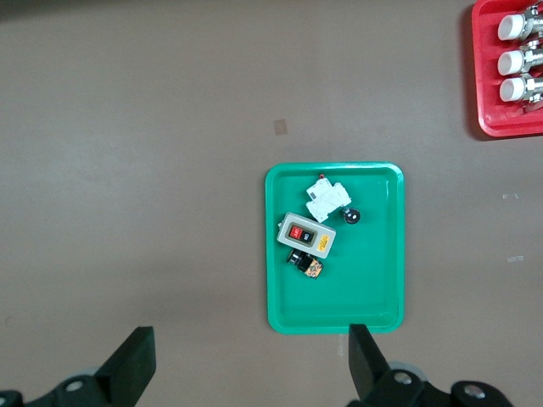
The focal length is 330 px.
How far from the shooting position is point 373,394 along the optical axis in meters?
0.096

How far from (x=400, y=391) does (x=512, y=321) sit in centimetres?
73.7

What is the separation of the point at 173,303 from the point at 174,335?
6.6cm

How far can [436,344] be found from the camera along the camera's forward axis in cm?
66.4

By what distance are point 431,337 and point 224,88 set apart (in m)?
0.648

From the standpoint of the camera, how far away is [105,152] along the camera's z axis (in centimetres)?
65.1

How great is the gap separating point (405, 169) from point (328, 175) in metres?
0.152

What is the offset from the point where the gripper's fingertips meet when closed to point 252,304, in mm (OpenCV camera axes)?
(-34, 135, 500)

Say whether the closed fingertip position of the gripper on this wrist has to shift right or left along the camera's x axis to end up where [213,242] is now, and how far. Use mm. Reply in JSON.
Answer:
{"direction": "left", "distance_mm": 111}

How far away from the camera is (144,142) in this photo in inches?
25.53

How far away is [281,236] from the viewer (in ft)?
1.971

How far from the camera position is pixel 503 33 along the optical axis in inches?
23.75

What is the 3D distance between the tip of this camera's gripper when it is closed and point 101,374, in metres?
0.071

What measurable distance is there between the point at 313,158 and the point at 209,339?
423 millimetres

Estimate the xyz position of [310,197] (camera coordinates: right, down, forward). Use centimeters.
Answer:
(6.9, -1.7, 61.6)

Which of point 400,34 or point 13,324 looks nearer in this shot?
point 400,34

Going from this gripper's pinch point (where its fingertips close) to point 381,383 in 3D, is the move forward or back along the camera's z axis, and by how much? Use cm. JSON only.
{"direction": "back", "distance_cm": 6.1}

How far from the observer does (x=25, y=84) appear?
64.5 cm

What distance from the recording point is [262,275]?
2.167 ft

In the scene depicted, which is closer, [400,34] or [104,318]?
[400,34]

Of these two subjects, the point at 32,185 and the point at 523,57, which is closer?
the point at 523,57

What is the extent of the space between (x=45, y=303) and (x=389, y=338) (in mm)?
708

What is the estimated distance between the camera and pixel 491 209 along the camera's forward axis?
646mm

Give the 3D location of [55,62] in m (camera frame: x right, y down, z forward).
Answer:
(-0.431, -0.286, 0.642)

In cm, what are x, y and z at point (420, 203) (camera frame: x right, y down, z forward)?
(28.9, -0.8, 64.8)
